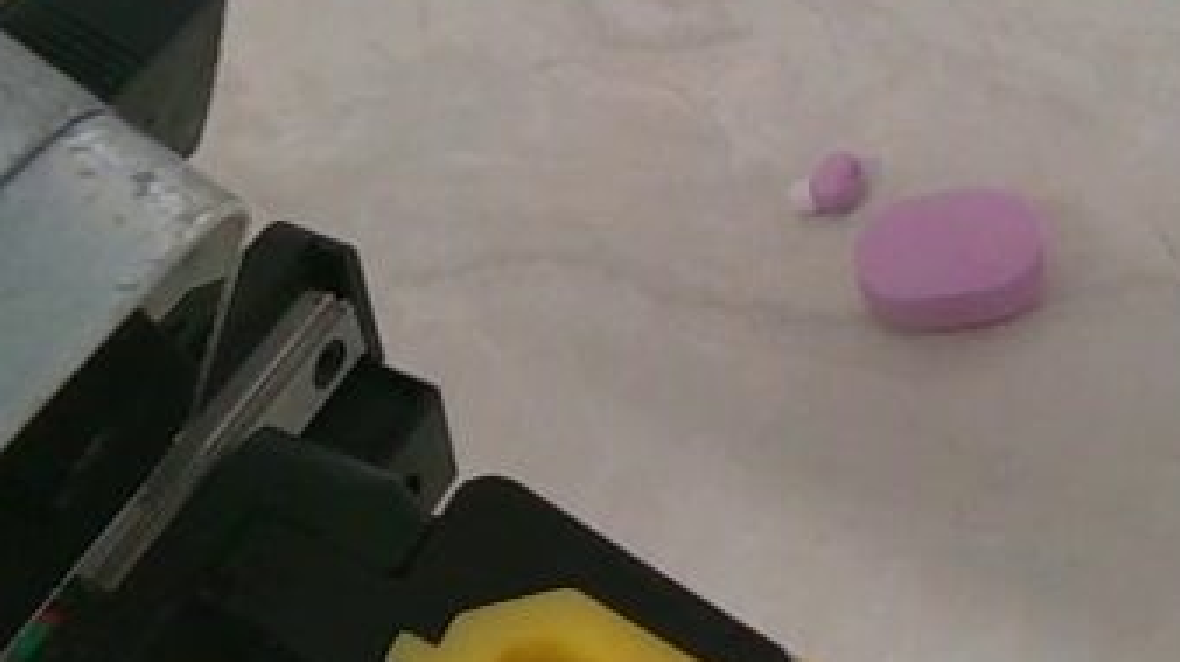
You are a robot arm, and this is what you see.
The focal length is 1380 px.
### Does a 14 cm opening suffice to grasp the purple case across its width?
yes

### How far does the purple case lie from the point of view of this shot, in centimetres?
43.0 cm

